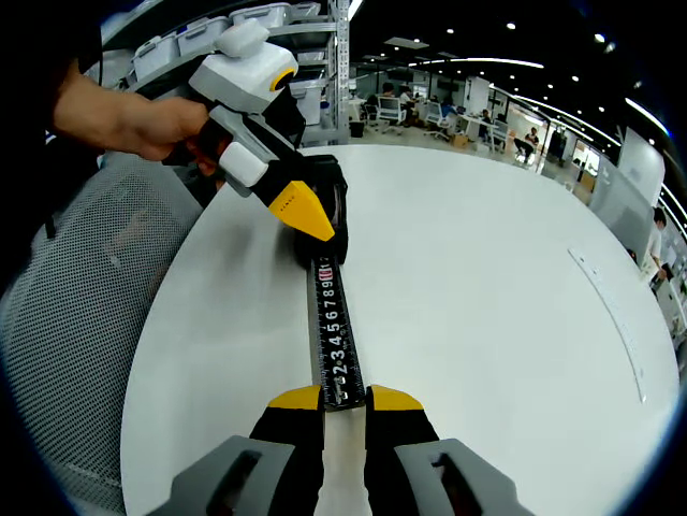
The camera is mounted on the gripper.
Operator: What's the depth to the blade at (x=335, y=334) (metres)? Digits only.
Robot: 0.134
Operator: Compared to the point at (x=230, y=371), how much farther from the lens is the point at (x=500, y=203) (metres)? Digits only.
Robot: 0.183
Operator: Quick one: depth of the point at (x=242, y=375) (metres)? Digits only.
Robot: 0.133
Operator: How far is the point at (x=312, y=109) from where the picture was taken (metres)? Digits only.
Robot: 0.927
